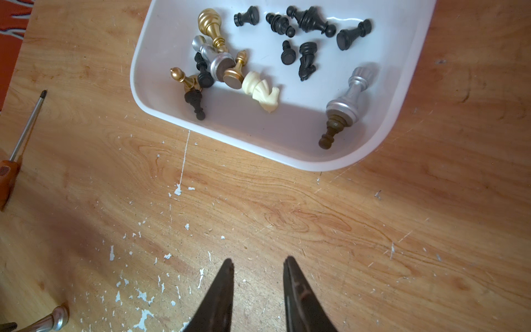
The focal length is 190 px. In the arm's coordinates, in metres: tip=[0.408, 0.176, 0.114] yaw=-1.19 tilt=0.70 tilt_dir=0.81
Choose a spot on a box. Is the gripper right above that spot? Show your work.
Box: pixel (315, 166)
Where the gripper would land: (293, 232)
Error right in the image ≈ 0.027 m
Error up in the image ≈ 0.053 m
Image right, in the arm's axes = (cos(yaw), sin(yaw)) = (cos(-1.19), sin(-1.19)) = (0.372, -0.928)
Image up, in the arm's axes = (-sin(yaw), cos(yaw)) = (0.928, 0.372)
Move = error right · image right + error up · image up = 0.027 · (0.372, -0.928) + 0.053 · (0.928, 0.372) = (0.059, -0.005) m
Goal = tip + move = (0.408, 0.176) + (0.059, -0.005) = (0.467, 0.171) m
Length of the move = √(0.059² + (-0.005)²) = 0.059 m
Lined up (within 0.02 m)? 0.059 ≥ 0.02, so no
